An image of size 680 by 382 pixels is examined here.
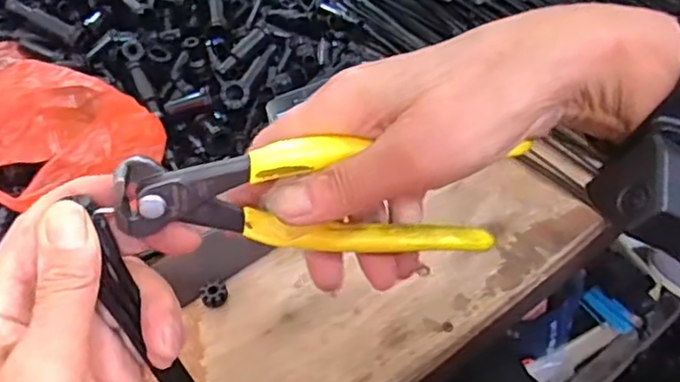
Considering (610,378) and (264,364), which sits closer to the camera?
(264,364)

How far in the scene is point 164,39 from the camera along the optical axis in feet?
2.03

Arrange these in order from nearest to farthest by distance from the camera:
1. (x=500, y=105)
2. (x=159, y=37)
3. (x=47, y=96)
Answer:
1. (x=500, y=105)
2. (x=47, y=96)
3. (x=159, y=37)

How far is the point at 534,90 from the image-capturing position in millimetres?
217

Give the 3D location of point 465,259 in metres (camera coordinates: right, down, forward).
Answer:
(0.096, 0.052, 0.483)

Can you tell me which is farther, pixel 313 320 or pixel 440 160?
pixel 313 320

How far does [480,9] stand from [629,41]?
1.417 ft

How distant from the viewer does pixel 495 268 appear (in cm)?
47.4

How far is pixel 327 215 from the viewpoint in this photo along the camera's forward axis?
0.24m

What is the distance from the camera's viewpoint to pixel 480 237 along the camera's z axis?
0.29 meters

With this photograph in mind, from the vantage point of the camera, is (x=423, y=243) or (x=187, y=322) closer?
(x=423, y=243)

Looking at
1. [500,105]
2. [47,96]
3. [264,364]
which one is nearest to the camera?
[500,105]

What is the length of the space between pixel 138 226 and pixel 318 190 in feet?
0.23

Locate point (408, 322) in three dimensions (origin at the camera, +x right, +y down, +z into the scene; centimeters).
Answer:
(4.8, 9.2, 44.2)

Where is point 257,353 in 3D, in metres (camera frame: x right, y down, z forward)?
(-0.057, 0.111, 0.434)

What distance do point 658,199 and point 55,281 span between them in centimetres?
20.6

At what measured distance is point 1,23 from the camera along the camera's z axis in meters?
0.56

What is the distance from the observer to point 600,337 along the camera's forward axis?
1035 mm

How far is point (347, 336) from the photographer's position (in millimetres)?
440

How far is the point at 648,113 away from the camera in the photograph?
9.38 inches

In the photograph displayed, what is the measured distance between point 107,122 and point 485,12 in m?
0.38

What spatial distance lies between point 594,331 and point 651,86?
35.41 inches

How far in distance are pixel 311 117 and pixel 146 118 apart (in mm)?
277
